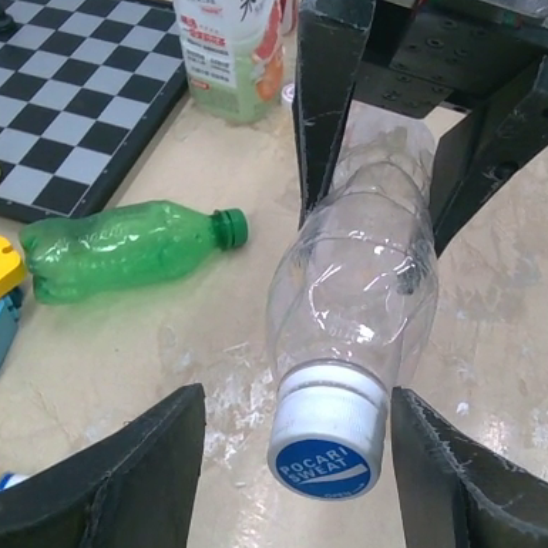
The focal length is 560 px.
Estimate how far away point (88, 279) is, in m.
0.387
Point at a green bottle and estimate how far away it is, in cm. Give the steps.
Location: (148, 242)
Edges: (27, 266), (246, 229)
Size in the image = sqrt((246 - 27)^2 + (266 - 229)^2) = 222 px
Physical size: about 15.8 cm
Depth = focal length * physical size / size in the image = 560 * 15.8 / 222 = 39.9 cm
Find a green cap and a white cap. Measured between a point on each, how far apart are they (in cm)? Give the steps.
Green cap: pixel (229, 224), depth: about 43.4 cm
White cap: pixel (325, 454), depth: about 13.6 cm
Offset in the image plane: about 12.7 cm
Depth offset = 43.4 - 13.6 = 29.8 cm
Straight-line distance = sqrt(offset in the image plane^2 + depth offset^2) = sqrt(12.7^2 + 29.8^2) = 32.4 cm
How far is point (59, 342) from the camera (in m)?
0.408
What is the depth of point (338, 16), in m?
0.156
